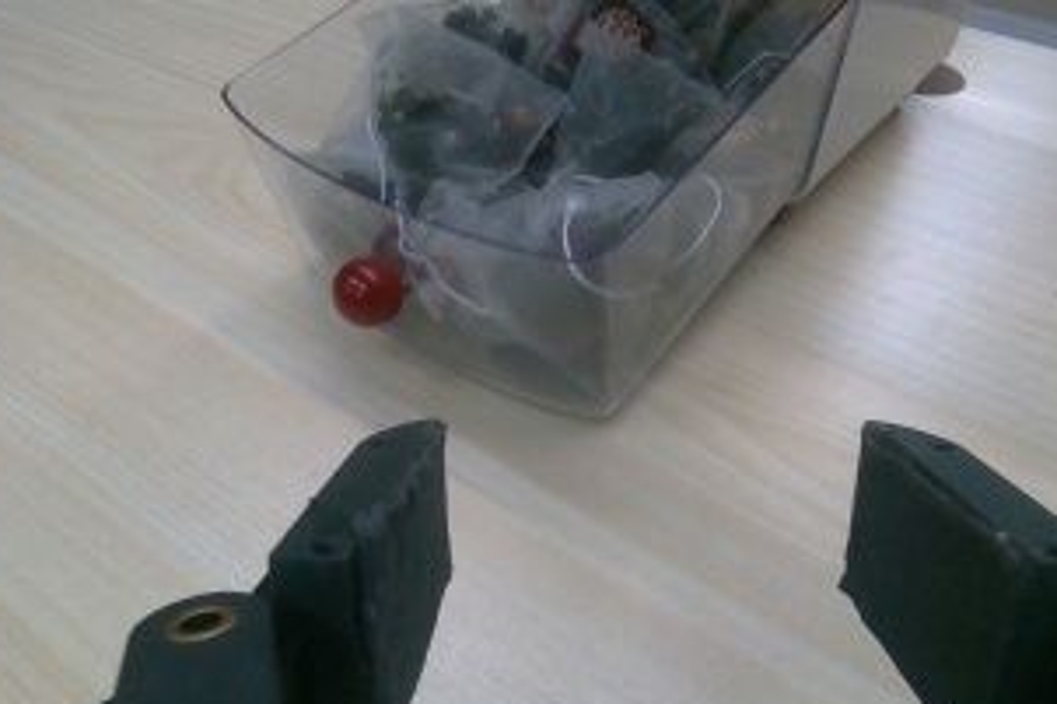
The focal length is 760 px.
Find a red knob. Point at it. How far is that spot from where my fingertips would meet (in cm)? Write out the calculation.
Where the fingertips would meet: pixel (639, 464), depth ≈ 11.2 cm
Red knob: pixel (365, 281), depth ≈ 18.3 cm
Ahead = object depth − fingertip depth = 18.3 − 11.2 = 7.1 cm
Right of the fingertips ≈ -6.0 cm
Down from the fingertips ≈ -4.0 cm
Straight-line distance = √(ahead² + right² + down²) = √(7.1² + (-6.0)² + (-4.0)²) = 10.1 cm
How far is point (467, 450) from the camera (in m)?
0.197
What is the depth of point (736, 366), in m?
0.223
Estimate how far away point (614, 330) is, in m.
0.173
